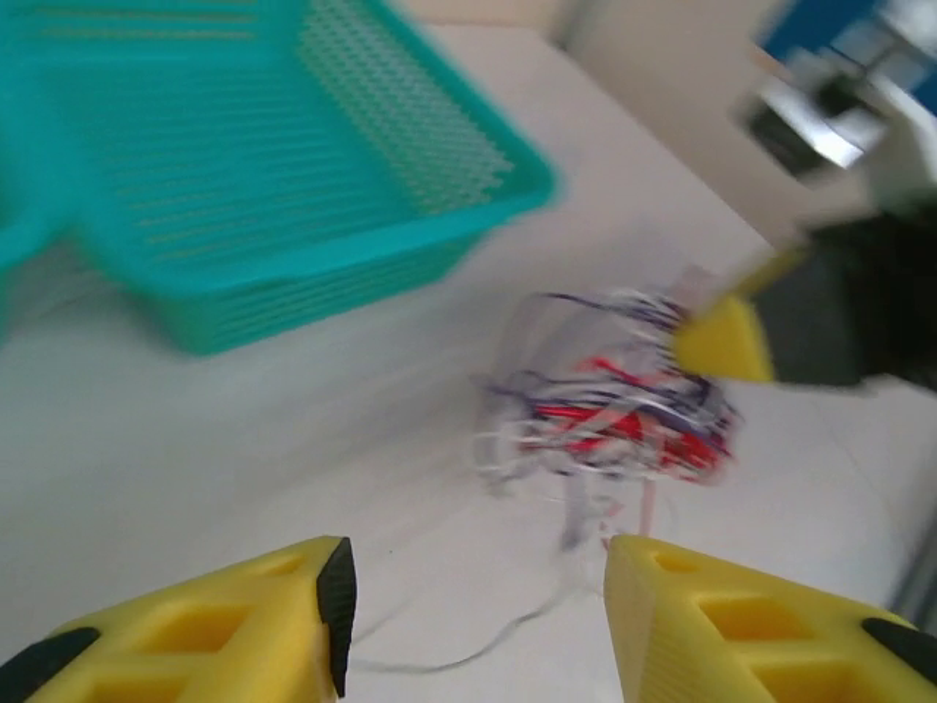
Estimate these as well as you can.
To center the teal basket at pixel 274,164 on the tool axis, the gripper moves 15 cm left and 1 cm up.
